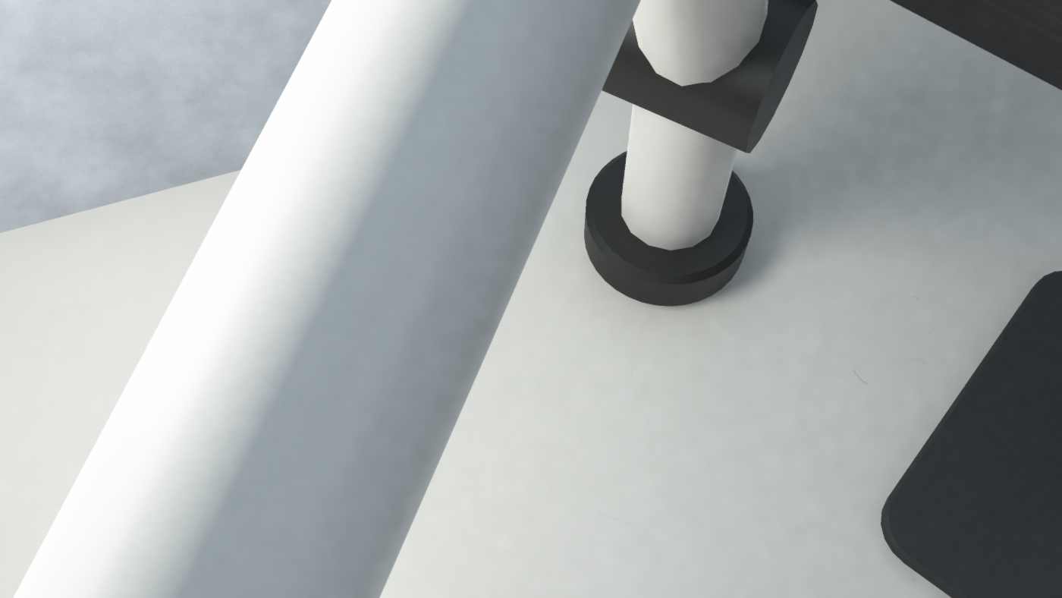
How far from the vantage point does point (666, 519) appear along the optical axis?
58.5cm

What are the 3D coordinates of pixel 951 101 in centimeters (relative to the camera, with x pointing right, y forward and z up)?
(28.2, 71.7, 13.3)

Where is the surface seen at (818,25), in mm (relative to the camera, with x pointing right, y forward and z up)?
(201, 749, 192)

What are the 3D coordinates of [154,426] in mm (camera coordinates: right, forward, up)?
(-63, 178, -21)

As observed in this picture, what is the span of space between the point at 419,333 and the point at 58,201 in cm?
55.7

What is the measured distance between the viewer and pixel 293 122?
7.74 inches

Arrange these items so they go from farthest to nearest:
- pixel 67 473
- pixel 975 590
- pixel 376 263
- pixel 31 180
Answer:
pixel 31 180
pixel 67 473
pixel 975 590
pixel 376 263

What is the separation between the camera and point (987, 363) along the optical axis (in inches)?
24.26

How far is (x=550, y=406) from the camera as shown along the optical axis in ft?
2.02

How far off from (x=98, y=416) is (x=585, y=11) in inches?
19.63

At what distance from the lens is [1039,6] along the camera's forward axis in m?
1.09

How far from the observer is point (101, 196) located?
675 mm

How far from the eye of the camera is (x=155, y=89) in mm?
611

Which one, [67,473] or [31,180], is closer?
[67,473]

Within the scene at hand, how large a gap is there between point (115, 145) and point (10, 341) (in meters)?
0.13

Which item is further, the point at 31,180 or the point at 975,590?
the point at 31,180

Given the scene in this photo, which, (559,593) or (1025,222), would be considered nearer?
(559,593)

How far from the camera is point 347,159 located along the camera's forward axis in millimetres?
189

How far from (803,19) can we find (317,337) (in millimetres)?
362

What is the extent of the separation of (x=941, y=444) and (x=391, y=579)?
0.31 m

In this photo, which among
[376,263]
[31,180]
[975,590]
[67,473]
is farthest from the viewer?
[31,180]

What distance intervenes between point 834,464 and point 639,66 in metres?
0.26

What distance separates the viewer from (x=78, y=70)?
22.86 inches
